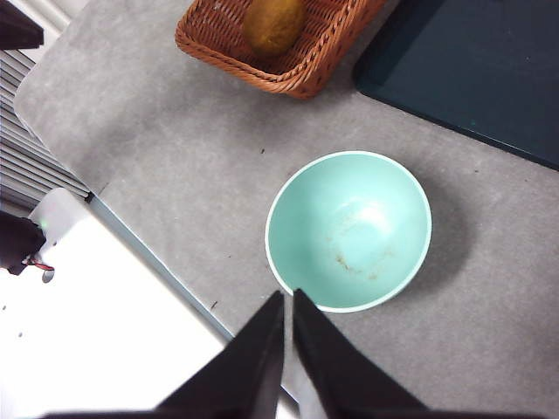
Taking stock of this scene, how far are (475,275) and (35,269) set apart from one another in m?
0.472

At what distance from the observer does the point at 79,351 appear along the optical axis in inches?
15.64

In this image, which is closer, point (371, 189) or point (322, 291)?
point (322, 291)

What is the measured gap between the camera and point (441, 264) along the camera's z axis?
11.67 inches

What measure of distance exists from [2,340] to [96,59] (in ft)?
1.298

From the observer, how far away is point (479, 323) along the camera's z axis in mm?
273

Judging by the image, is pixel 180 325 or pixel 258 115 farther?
pixel 258 115

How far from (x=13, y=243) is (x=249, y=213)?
29.6 cm

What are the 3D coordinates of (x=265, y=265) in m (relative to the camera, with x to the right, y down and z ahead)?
(-0.018, 0.052, 0.353)

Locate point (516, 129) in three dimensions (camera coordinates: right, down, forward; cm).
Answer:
(17.8, -6.1, 30.6)

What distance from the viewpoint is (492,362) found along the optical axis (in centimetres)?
26.2

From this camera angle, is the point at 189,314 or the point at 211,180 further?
the point at 211,180

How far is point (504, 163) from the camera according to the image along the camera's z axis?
0.305m

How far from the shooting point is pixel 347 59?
0.401 meters

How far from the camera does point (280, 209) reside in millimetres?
305

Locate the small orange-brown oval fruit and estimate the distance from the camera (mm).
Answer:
[272,24], 385 mm

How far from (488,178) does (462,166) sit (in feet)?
0.071

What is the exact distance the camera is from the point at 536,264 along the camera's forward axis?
0.893 ft
